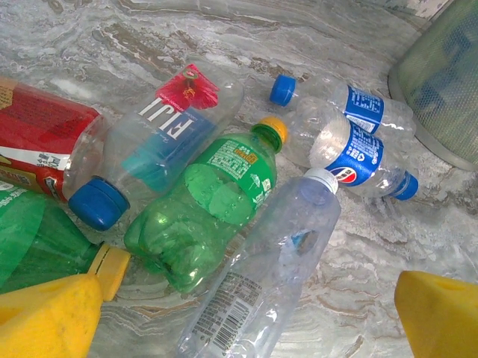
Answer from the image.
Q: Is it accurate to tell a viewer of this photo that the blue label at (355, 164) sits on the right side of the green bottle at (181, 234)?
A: Yes
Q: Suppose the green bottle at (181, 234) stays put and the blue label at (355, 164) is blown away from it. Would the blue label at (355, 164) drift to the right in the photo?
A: Yes
